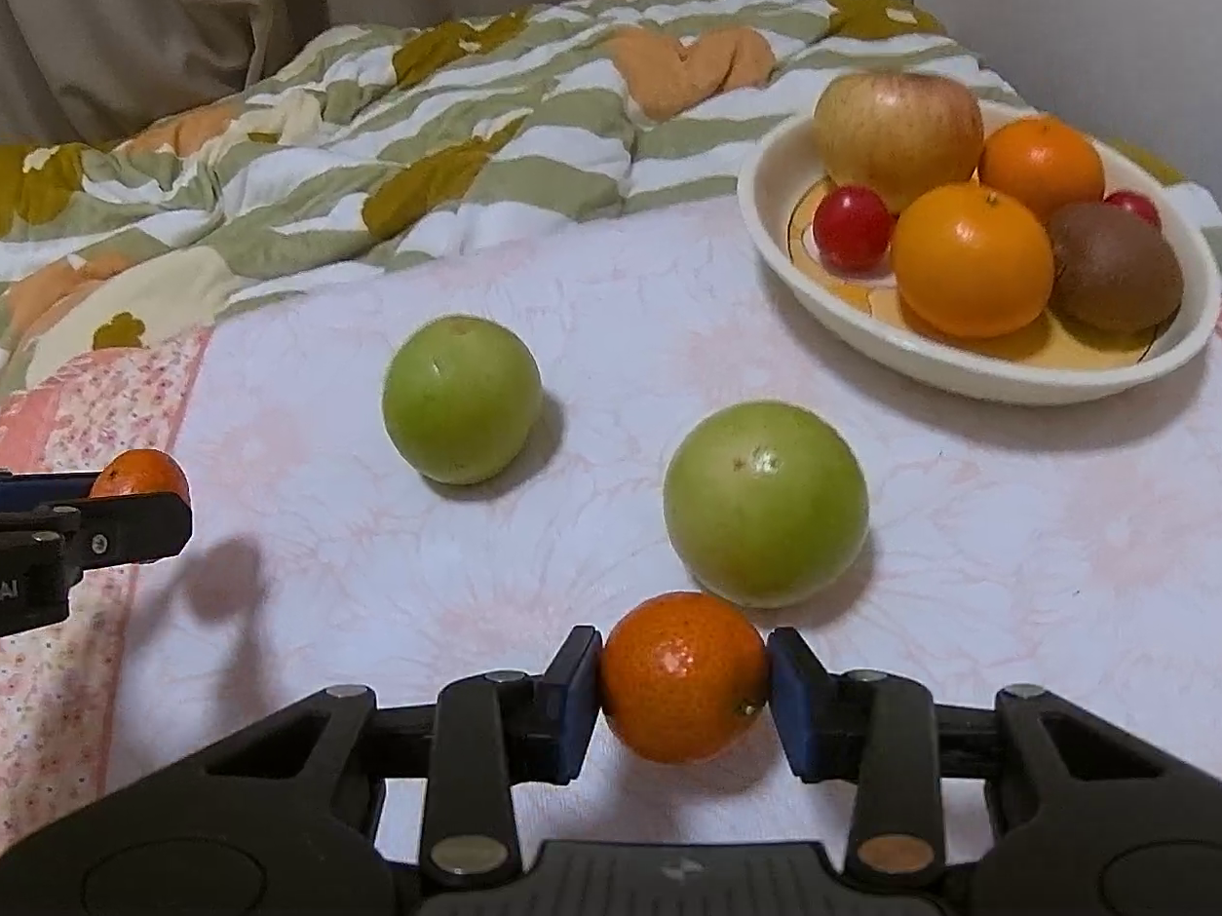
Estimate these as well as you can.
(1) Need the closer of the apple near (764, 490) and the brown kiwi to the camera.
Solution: The apple
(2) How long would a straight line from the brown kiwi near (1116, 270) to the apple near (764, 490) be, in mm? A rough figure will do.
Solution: 167 millimetres
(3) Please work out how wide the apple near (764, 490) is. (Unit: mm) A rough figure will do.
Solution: 51 millimetres
